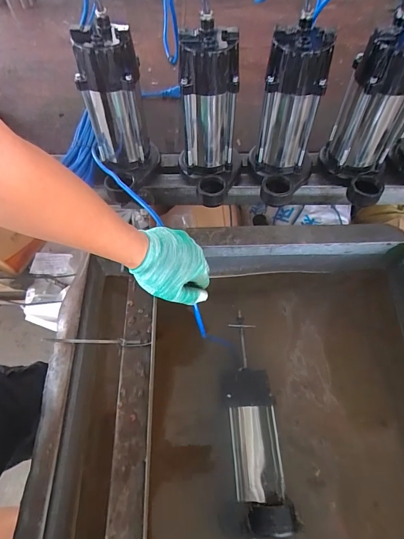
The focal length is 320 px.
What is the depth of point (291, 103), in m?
0.488
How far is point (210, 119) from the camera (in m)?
0.489
